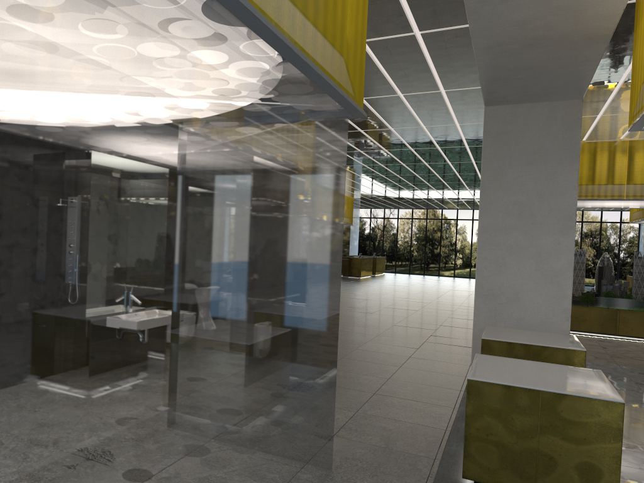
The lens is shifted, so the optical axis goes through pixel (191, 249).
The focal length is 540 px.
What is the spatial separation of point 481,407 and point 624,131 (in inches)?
542

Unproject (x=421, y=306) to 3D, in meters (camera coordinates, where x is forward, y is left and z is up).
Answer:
(22.46, -9.62, -2.38)

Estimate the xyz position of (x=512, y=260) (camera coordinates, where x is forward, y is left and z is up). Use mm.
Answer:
(10543, -6310, -216)

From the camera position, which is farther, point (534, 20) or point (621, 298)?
point (621, 298)

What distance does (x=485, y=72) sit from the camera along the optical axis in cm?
870

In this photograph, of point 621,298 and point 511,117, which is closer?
point 511,117

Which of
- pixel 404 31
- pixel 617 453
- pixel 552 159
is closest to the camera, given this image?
pixel 617 453

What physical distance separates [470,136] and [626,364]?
291 inches

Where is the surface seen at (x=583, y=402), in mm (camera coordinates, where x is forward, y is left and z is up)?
(5049, -3686, -1435)

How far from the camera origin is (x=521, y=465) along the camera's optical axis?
17.4 ft

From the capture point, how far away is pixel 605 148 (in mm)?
16082

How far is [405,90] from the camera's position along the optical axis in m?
11.8

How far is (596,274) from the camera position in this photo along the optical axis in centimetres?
1987

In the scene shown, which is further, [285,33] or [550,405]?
[550,405]

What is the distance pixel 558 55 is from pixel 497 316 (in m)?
5.11

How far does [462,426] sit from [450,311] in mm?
15044

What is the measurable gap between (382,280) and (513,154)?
28.5 meters

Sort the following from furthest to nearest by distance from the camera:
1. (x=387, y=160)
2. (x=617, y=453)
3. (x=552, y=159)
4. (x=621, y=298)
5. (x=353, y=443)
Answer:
(x=387, y=160) > (x=621, y=298) > (x=552, y=159) > (x=353, y=443) > (x=617, y=453)

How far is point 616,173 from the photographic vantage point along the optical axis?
52.3ft

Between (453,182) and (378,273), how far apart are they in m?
18.4

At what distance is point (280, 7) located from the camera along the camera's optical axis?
373cm

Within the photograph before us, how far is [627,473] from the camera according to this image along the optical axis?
6139 millimetres

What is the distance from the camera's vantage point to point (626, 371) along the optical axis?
456 inches
